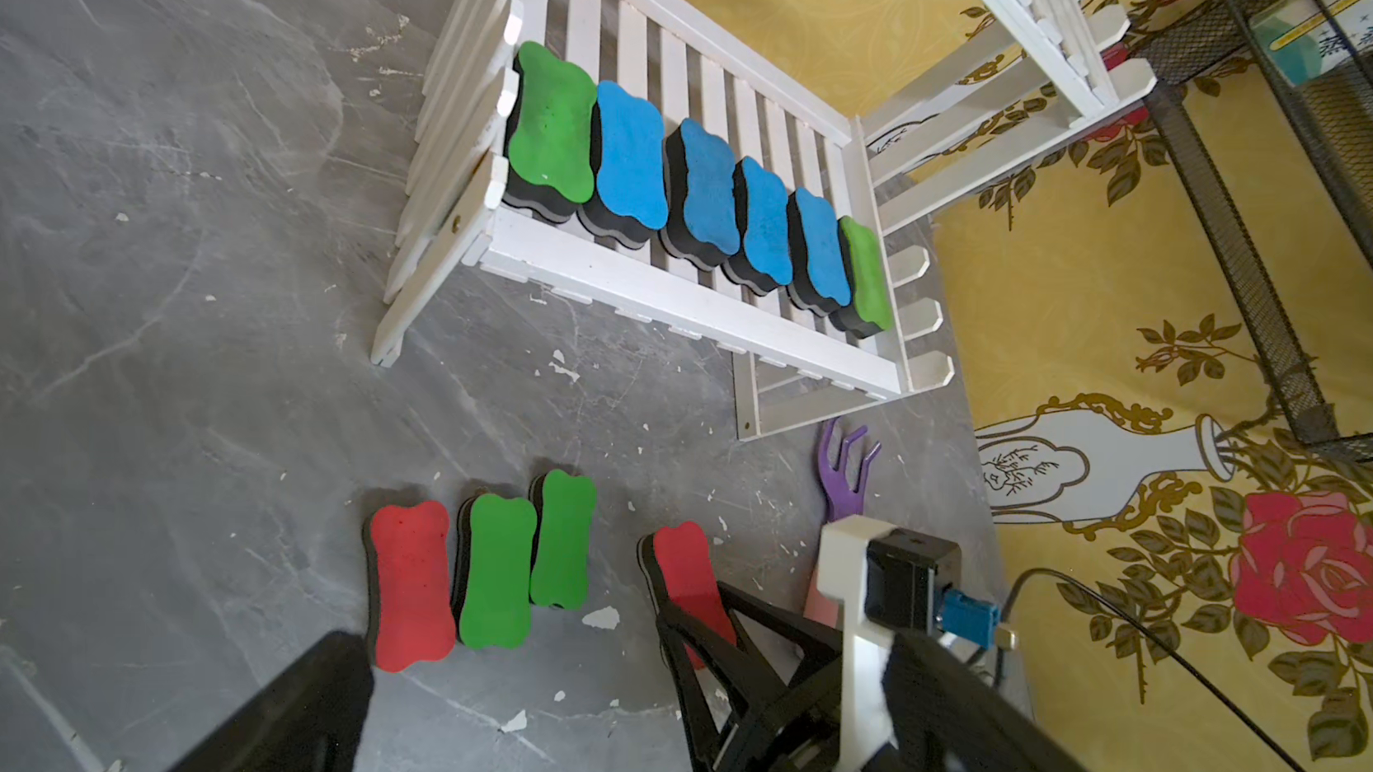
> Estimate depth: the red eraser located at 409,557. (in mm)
Around 272 millimeters.
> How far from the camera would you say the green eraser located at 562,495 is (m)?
Around 0.330 meters.
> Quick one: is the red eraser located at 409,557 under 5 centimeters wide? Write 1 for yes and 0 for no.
1
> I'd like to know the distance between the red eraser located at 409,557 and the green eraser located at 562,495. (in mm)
Around 92 millimeters.
